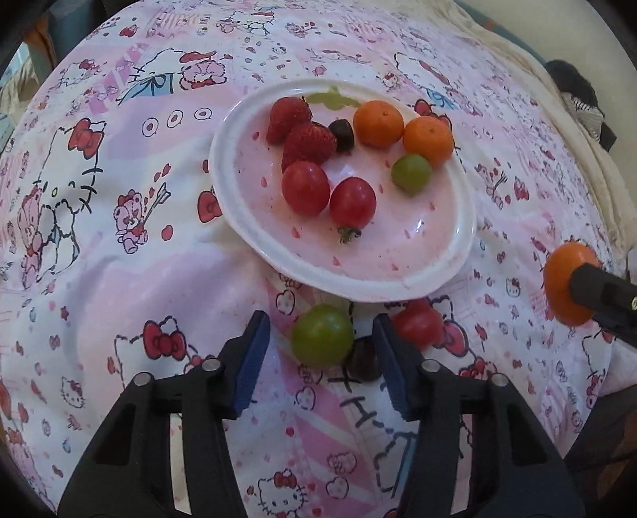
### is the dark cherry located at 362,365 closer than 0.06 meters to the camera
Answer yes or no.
No

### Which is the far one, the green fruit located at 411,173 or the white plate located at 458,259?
The green fruit

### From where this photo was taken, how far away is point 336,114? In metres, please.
Approx. 0.193 meters

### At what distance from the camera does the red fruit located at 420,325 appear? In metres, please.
Approx. 0.126 meters

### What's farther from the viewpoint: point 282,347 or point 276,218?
Point 276,218

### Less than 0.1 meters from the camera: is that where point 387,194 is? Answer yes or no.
No

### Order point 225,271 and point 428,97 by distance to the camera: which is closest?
Point 225,271

